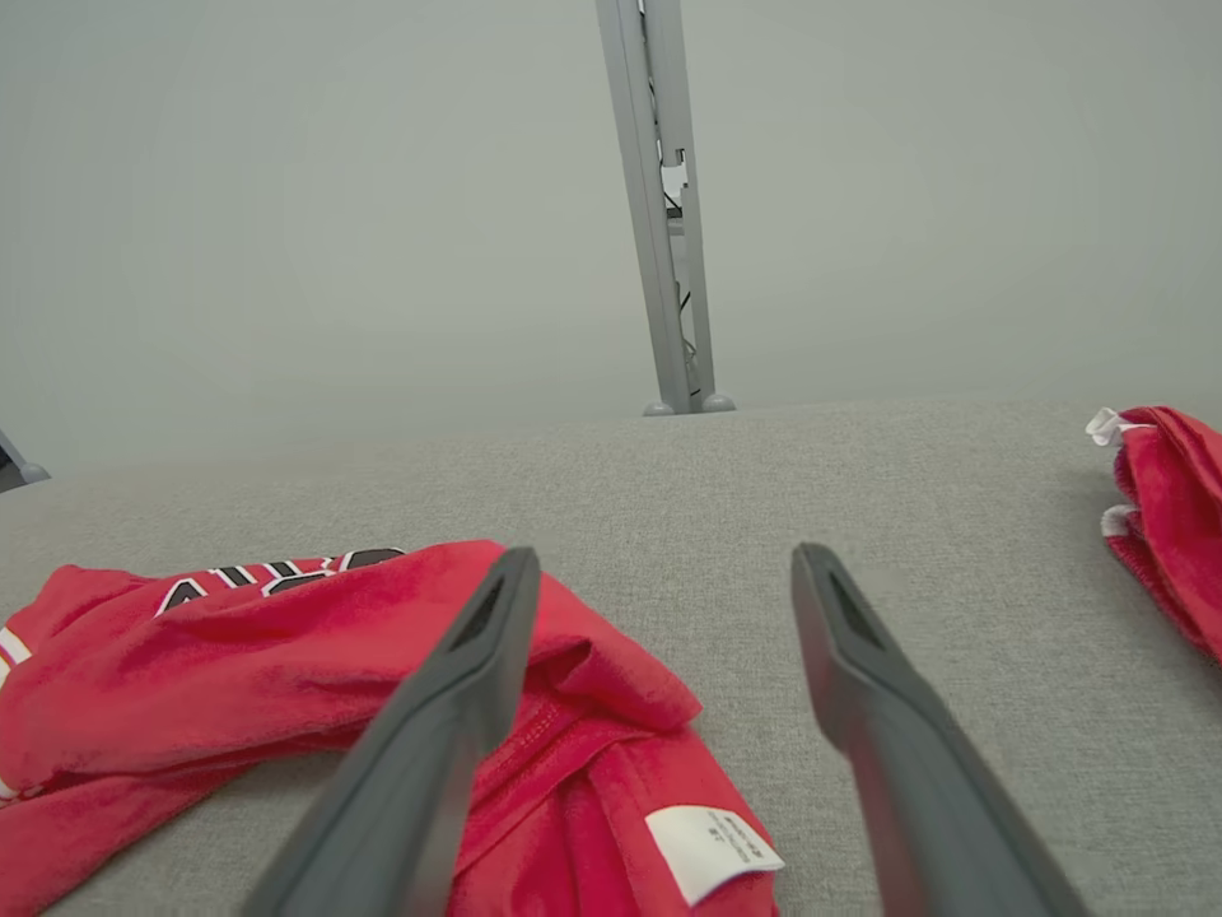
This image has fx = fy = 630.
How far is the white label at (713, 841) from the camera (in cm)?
17.8
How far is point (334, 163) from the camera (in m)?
0.636
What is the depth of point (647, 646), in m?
0.263
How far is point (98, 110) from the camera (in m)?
0.623
